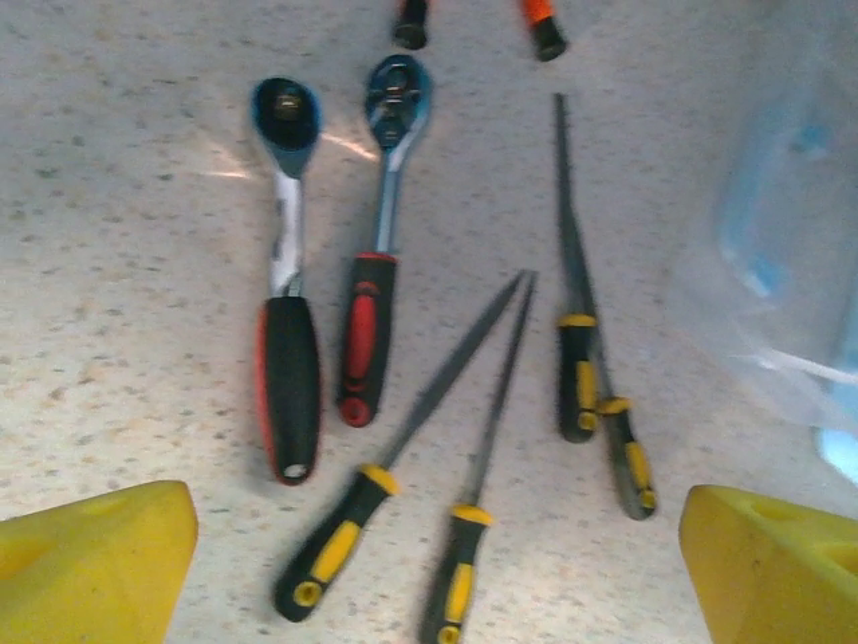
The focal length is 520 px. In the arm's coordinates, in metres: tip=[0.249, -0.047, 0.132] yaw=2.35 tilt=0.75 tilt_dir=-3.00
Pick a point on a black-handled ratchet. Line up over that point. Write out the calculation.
Black-handled ratchet: pixel (288, 361)
Going straight down, the gripper lands at: (298, 446)
Gap right in the picture ~ -0.004 m
Gap up in the picture ~ 0.029 m
Picture right, in the arm's axes = (cos(yaw), sin(yaw)) = (cos(2.35), sin(2.35)) = (-0.703, 0.711)
Picture up, in the arm's axes = (-sin(yaw), cos(yaw)) = (-0.711, -0.703)
Move = gap right * picture right + gap up * picture up = -0.004 * (-0.703, 0.711) + 0.029 * (-0.711, -0.703) = (-0.018, -0.023) m
Goal = tip + move = (0.249, -0.047) + (-0.018, -0.023) = (0.231, -0.070) m
Length of the move = sqrt((-0.018)**2 + (-0.023)**2) = 0.029 m
Lined up before moving (within 0.02 m)? 0.029 >= 0.02, so no
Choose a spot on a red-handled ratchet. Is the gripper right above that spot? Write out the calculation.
Red-handled ratchet: pixel (373, 309)
Going straight down, the gripper lands at: (298, 446)
Gap right in the picture ~ 0.027 m
Gap up in the picture ~ 0.050 m
Picture right, in the arm's axes = (cos(yaw), sin(yaw)) = (cos(2.35), sin(2.35)) = (-0.703, 0.711)
Picture up, in the arm's axes = (-sin(yaw), cos(yaw)) = (-0.711, -0.703)
Move = gap right * picture right + gap up * picture up = 0.027 * (-0.703, 0.711) + 0.050 * (-0.711, -0.703) = (-0.055, -0.016) m
Goal = tip + move = (0.249, -0.047) + (-0.055, -0.016) = (0.194, -0.063) m
Length of the move = sqrt((-0.055)**2 + (-0.016)**2) = 0.057 m
Lined up (within 0.02 m)? 0.057 >= 0.02, so no
